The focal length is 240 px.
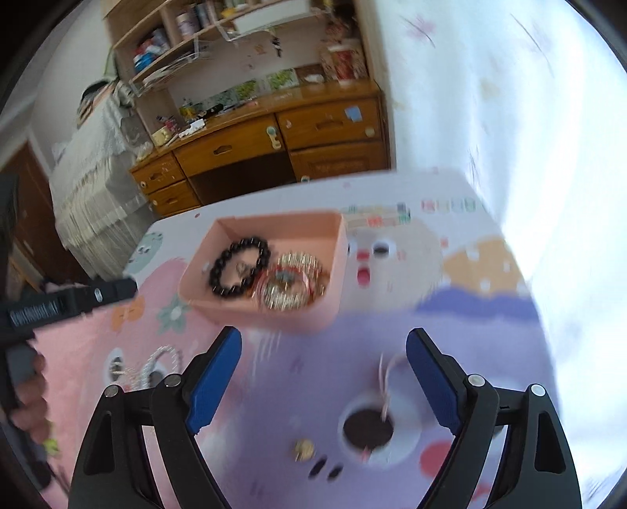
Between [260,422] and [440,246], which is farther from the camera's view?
[440,246]

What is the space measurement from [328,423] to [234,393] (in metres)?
0.096

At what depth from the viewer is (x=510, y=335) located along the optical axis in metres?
0.172

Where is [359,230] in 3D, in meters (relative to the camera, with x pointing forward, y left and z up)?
(0.299, -0.044, 0.047)

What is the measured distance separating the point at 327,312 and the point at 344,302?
0.035 metres

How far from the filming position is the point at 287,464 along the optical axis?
0.149 m

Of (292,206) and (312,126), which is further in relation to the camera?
(312,126)

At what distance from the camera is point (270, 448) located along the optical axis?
0.527 feet

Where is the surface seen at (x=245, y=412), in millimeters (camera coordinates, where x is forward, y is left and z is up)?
(186, 72, -133)

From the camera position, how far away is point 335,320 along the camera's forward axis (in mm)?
229

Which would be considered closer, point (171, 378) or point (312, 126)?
point (171, 378)

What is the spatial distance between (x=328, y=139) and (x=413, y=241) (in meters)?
0.629

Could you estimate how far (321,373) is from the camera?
199 millimetres

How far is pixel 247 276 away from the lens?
0.270 meters

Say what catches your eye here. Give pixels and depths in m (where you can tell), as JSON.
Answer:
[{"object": "pink tray", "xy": [270, 318], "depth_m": 0.203}, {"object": "wooden desk", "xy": [274, 133], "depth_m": 0.733}, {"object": "thin pink cord", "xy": [386, 386]}, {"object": "black bead bracelet", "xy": [240, 267]}, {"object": "pearl necklace", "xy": [165, 357]}]

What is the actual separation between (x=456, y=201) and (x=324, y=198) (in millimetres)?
198

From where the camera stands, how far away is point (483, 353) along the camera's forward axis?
17.2 centimetres

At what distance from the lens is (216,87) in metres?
0.987
